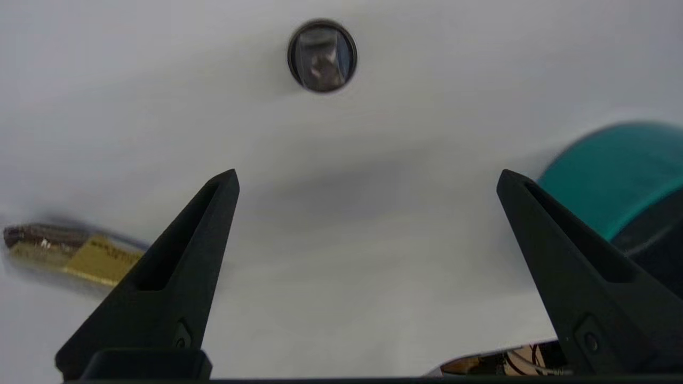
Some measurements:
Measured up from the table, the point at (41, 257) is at 30 millimeters.
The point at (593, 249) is 121 millimeters above the table.
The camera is 188 millimeters above the table.
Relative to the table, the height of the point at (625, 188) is 51 millimeters.
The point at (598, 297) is 135 millimeters above the table.
